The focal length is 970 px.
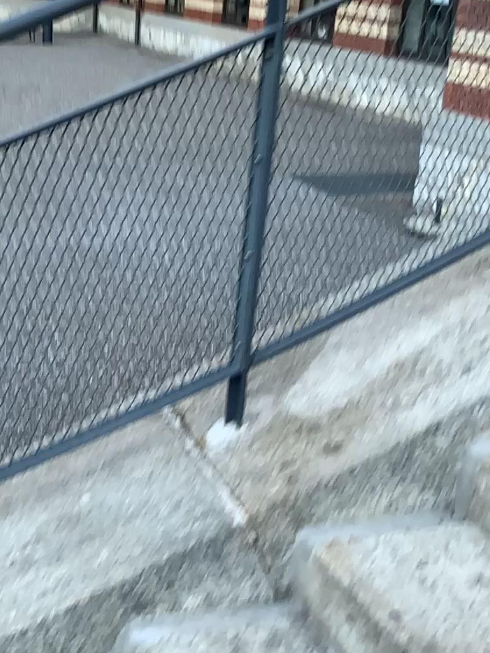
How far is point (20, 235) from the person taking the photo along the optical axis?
1.72 metres

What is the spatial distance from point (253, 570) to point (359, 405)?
1.22 ft

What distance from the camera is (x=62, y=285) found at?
1775 millimetres

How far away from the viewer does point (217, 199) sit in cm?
182

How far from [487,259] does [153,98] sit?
0.94 metres

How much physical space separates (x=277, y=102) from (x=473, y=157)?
0.48m

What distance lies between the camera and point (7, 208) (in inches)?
66.7

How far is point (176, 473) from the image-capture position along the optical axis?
1907mm

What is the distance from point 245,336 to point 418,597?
60cm

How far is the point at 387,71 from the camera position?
1847 mm

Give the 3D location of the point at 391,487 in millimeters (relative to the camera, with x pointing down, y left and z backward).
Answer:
(298, -270, -1843)

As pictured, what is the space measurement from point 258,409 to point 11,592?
0.61 metres

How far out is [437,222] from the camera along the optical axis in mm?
2039

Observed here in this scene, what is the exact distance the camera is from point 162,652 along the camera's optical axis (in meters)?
1.71

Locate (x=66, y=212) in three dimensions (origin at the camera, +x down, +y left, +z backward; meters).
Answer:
(-0.20, 0.32, -1.73)

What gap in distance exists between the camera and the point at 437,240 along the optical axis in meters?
2.07

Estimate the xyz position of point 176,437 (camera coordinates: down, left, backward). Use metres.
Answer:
(0.23, 0.14, -2.03)
